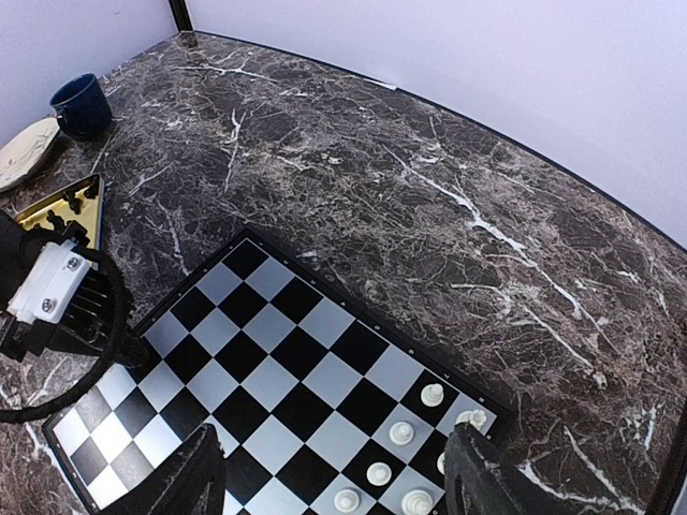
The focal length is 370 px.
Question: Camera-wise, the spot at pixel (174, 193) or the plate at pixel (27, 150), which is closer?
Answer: spot at pixel (174, 193)

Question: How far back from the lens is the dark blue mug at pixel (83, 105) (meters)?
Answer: 0.446

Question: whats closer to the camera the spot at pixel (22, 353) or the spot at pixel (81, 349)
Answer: spot at pixel (22, 353)

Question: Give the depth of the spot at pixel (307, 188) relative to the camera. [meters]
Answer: 0.382

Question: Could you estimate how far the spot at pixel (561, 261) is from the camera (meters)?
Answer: 0.309

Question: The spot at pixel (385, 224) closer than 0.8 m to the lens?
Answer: yes

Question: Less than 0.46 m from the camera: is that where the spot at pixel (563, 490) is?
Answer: yes

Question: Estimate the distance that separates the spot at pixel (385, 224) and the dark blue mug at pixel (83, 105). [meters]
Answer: 0.494

